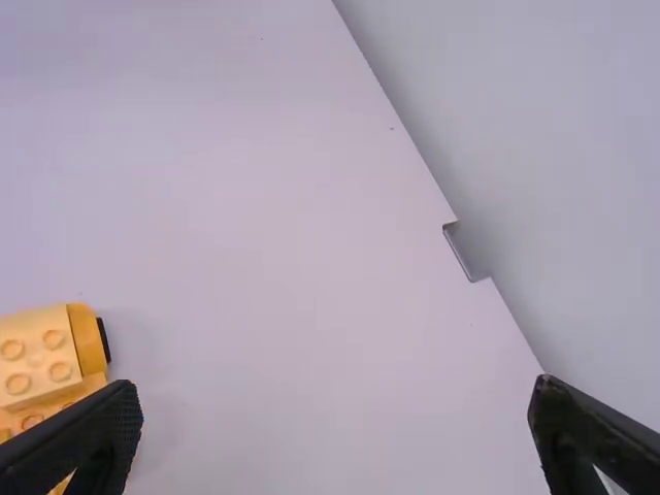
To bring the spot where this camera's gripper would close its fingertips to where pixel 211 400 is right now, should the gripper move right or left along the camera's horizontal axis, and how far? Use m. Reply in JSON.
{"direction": "left", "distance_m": 0.074}

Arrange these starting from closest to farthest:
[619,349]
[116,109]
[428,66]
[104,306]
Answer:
[104,306] < [116,109] < [619,349] < [428,66]

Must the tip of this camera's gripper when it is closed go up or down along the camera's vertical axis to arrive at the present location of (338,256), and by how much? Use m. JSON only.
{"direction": "up", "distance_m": 0.032}

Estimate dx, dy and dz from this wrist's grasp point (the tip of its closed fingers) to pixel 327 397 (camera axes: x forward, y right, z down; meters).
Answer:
(0.184, -0.003, 0.066)

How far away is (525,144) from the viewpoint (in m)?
0.381

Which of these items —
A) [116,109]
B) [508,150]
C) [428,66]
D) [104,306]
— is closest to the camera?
[104,306]

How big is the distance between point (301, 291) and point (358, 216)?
0.099 m

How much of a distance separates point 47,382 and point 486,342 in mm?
328

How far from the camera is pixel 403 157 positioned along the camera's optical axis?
43.7 cm

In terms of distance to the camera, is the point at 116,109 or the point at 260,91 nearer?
the point at 116,109

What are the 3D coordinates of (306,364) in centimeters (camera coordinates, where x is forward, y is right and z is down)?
(28.4, -1.7, 7.9)

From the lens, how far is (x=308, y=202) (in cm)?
35.0

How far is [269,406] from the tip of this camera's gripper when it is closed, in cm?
18.2

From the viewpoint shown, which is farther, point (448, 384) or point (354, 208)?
point (354, 208)

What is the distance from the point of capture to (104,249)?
260 millimetres

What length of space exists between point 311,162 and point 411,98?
184 mm

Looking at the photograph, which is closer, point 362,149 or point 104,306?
point 104,306

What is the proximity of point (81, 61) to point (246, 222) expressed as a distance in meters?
0.182

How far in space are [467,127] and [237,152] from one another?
0.799 ft

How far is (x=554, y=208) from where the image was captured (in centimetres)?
37.0

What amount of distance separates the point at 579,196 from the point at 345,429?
0.278 metres

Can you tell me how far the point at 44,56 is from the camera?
30.3 cm

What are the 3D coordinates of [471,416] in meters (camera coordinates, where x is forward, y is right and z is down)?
(0.324, 0.113, 0.132)

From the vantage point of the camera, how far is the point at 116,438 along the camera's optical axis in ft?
0.278

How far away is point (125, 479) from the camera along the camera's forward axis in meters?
0.089

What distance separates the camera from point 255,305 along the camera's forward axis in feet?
0.940

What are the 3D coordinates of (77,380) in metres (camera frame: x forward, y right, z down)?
(0.190, -0.120, 0.061)
